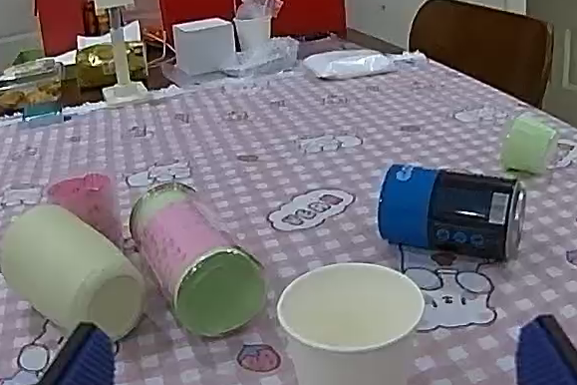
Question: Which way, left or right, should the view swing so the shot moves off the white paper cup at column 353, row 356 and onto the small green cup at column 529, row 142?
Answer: Right.

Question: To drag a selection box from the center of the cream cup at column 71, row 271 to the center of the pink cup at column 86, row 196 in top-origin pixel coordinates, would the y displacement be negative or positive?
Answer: Negative.

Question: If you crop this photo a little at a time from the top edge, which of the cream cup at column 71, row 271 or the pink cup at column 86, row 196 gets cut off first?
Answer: The pink cup.

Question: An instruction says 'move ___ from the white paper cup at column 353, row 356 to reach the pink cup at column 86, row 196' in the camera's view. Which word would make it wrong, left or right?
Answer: Right.

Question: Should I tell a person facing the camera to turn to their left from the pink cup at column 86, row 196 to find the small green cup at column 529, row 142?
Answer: Yes.

